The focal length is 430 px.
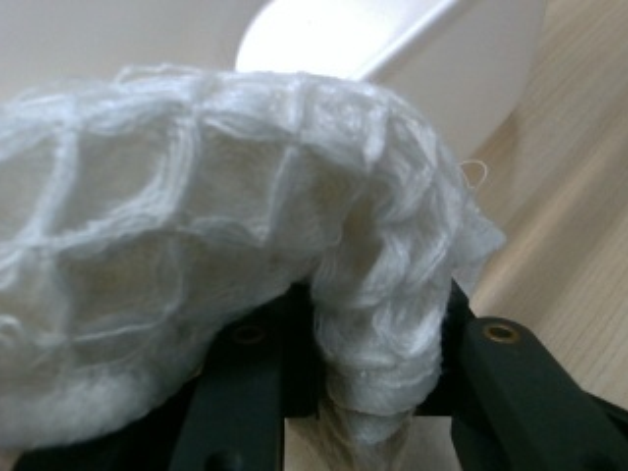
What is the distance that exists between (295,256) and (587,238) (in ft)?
0.432

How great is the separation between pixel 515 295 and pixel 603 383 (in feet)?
0.117

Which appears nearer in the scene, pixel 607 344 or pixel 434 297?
pixel 434 297

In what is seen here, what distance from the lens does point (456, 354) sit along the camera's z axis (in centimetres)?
7.5

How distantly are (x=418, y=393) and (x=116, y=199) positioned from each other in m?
0.055

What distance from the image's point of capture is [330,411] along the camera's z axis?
7.7cm

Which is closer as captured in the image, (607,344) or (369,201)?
(369,201)

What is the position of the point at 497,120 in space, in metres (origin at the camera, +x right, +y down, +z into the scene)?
(0.078, -0.049, 0.180)

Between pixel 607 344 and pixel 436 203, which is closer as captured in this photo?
pixel 436 203

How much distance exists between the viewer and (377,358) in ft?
0.225

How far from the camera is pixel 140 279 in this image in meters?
0.053

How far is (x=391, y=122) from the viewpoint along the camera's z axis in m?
0.062

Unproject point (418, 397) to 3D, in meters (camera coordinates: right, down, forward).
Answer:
(0.018, 0.027, 0.071)

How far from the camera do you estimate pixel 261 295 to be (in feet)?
0.222

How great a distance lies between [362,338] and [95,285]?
4.0 cm

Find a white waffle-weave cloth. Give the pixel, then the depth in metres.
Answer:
(142, 244), 0.051 metres

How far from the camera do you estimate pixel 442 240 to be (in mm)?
68

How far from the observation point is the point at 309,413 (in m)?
0.077
